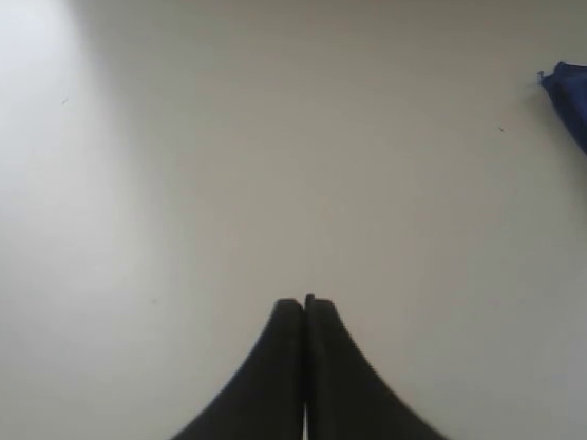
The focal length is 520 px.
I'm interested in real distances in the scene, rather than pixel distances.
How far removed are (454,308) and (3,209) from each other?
0.283 m

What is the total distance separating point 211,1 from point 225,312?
1.520 feet

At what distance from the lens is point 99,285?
11.34 inches

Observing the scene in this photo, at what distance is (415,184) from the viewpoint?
34.2 cm

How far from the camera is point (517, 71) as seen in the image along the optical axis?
45.3 cm

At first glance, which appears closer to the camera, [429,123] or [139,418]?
[139,418]

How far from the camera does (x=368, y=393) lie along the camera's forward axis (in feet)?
0.260

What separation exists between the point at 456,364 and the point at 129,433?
5.81 inches

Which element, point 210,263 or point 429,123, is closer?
point 210,263

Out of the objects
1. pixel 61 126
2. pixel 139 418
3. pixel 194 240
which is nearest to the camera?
pixel 139 418

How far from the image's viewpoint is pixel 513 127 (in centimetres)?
38.8

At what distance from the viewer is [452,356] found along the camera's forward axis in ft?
0.812

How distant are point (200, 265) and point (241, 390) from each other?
0.220 m

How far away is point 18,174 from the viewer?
0.366 meters

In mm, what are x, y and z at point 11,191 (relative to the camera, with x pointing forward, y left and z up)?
(352, 189, 19)

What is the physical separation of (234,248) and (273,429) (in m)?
0.238

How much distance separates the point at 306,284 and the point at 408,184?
0.108 metres

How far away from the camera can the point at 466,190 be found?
1.101 feet

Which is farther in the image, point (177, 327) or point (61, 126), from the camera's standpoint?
point (61, 126)

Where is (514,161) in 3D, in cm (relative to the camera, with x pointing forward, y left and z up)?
(35.6, -15.2, 4.0)

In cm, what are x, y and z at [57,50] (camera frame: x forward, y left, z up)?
(51.9, 23.6, 17.0)

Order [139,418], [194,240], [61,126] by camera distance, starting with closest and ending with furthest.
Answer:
[139,418] < [194,240] < [61,126]

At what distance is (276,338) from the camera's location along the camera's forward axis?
3.81 inches
